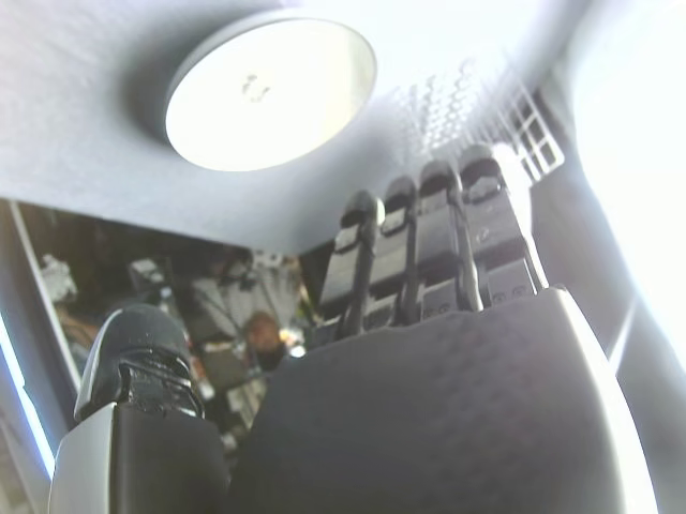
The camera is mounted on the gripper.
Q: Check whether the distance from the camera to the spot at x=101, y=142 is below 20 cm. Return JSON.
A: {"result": false}
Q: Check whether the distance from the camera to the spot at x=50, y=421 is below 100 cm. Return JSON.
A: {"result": true}
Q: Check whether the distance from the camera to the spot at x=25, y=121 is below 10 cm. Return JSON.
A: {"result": false}
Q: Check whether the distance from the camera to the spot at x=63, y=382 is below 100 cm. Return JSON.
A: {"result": true}
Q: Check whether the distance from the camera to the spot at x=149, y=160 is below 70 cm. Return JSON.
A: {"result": true}
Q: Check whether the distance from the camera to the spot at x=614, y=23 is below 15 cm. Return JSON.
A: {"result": false}
